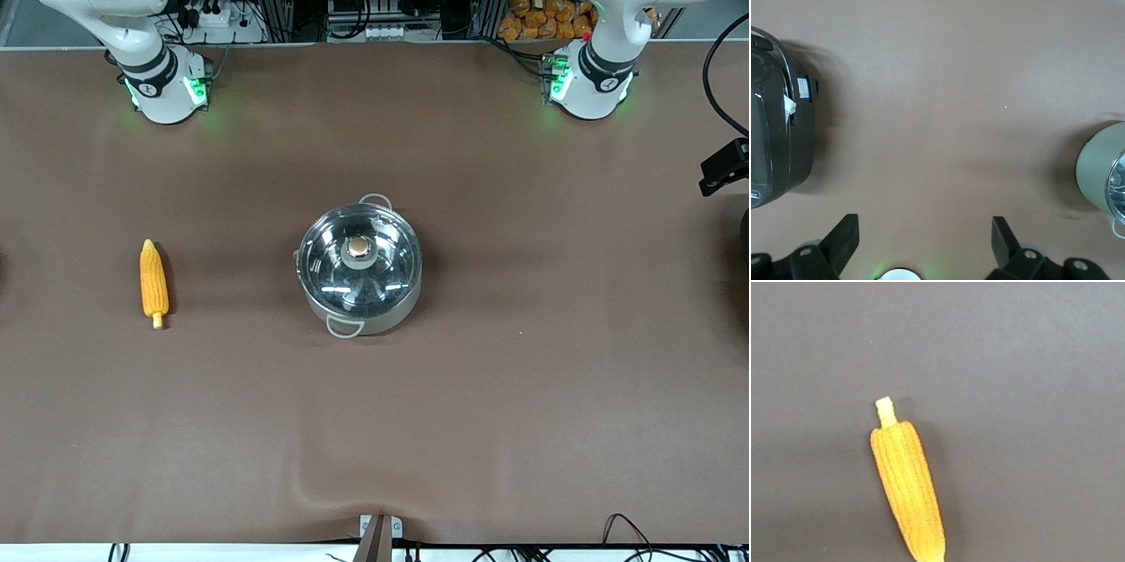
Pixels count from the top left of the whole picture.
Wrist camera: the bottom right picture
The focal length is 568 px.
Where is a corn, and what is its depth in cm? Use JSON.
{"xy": [909, 492], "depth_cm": 59.1}
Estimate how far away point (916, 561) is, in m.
0.64
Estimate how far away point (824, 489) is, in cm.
63.9
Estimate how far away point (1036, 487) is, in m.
0.63
